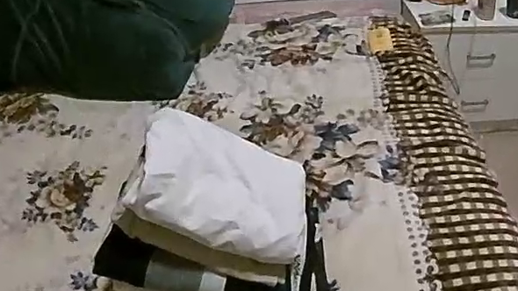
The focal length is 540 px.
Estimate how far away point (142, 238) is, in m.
0.80
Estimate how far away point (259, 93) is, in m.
1.60
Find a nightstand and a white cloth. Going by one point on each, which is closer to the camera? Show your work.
Nightstand: pixel (491, 59), depth ≈ 213.1 cm
White cloth: pixel (203, 185), depth ≈ 80.7 cm
Compare the depths: 80.7 < 213.1
Answer: white cloth
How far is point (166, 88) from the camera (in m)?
1.60
